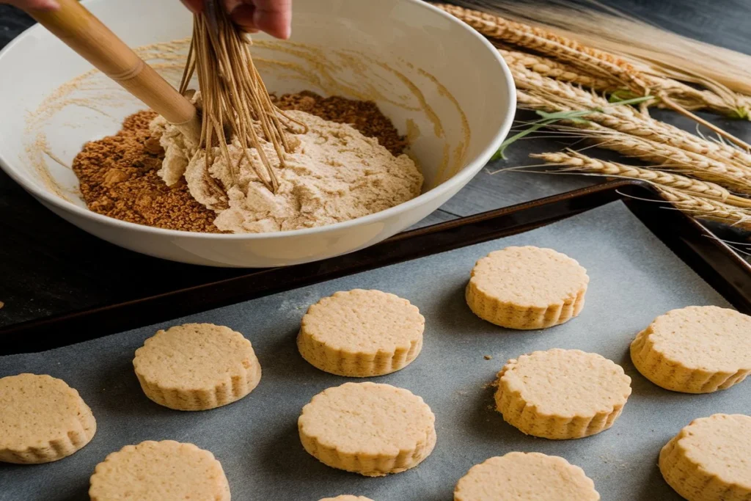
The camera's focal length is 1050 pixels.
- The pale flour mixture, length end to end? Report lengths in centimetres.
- 12.7 cm
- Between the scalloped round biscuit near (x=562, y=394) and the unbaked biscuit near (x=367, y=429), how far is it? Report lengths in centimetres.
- 9.0 cm
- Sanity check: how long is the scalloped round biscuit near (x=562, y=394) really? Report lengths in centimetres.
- 6.1 cm
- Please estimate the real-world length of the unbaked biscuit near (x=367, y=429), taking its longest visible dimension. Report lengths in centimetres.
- 6.0 cm
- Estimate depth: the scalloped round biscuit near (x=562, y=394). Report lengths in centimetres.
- 47.6 cm
